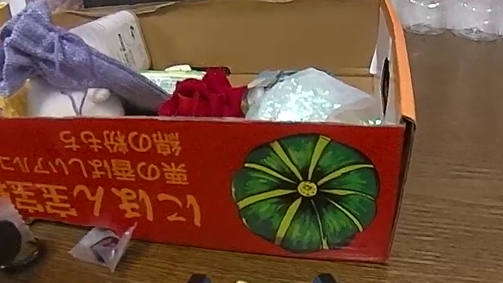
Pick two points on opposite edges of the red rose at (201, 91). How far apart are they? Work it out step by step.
Actual span ≈ 4.0 cm
Opposite edges: (175, 91), (245, 93)
Span in the image = √((245 − 175)² + (93 − 91)²) = 70 px
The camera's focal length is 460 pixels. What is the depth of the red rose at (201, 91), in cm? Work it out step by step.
Distance = focal length × actual span ÷ span in the image = 460 × 4.0 ÷ 70 = 26.3 cm
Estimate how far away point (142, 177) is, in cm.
19.6
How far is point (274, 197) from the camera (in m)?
0.188
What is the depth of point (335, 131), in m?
0.165
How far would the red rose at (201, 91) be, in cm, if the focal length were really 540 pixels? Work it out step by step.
Distance = focal length × actual span ÷ span in the image = 540 × 4.0 ÷ 70 = 30.9 cm
